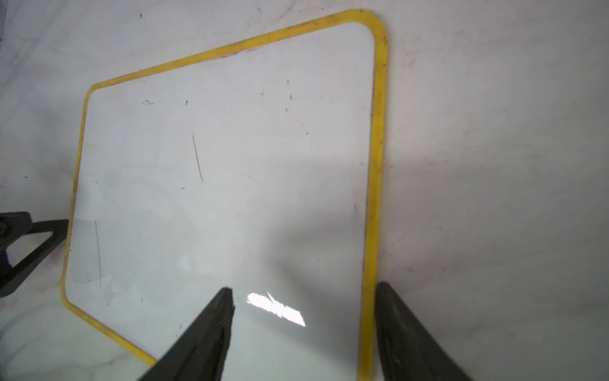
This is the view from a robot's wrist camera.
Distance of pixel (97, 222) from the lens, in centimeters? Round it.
21 centimeters

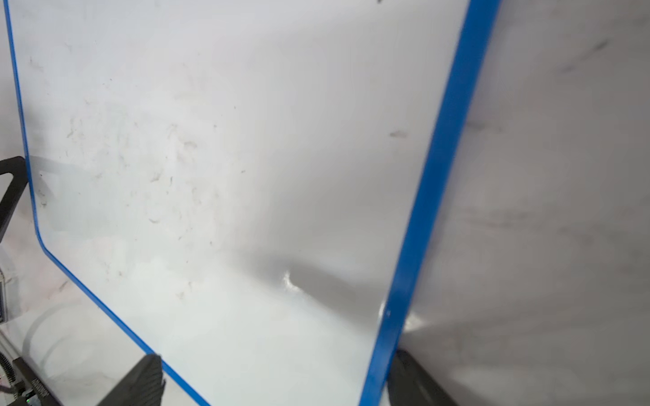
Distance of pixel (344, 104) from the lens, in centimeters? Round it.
9 centimeters

